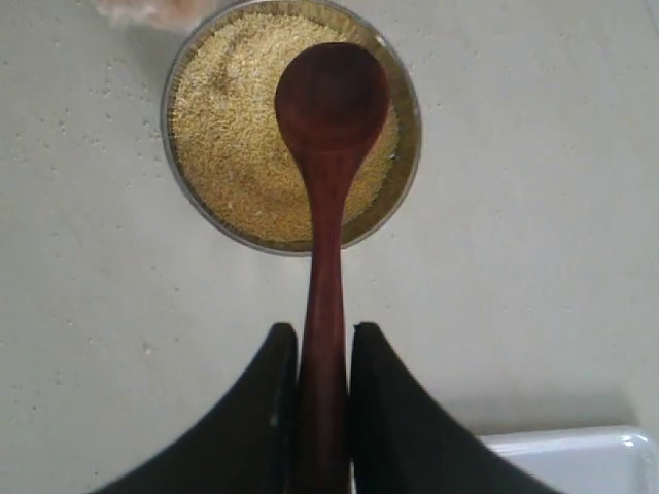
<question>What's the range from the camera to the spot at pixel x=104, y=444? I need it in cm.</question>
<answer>approximately 29.6 centimeters</answer>
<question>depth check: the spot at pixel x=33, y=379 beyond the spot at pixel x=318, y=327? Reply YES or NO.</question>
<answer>YES</answer>
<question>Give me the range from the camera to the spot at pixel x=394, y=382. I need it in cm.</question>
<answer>approximately 8.9 centimeters</answer>
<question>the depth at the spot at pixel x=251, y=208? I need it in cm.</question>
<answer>approximately 27.8 centimeters</answer>
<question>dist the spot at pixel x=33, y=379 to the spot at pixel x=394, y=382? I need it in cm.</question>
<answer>approximately 27.2 centimeters</answer>
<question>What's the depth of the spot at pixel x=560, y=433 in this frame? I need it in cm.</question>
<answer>approximately 36.8 centimeters</answer>
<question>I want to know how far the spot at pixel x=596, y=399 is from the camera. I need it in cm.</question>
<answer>approximately 38.5 centimeters</answer>
